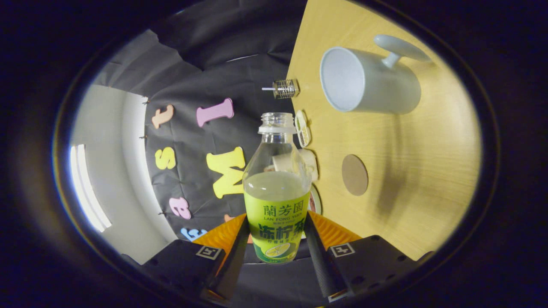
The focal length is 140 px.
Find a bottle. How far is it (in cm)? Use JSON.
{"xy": [276, 182], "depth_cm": 9.8}
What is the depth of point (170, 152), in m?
0.788
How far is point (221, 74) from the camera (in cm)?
76.1
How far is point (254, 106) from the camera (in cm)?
79.5
